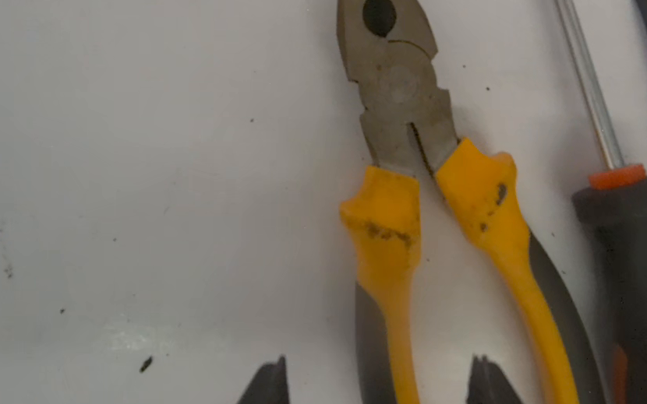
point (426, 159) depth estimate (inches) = 5.2
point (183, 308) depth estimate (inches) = 5.9
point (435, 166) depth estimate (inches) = 5.1
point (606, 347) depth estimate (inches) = 5.8
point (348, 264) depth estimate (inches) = 5.8
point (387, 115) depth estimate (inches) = 5.0
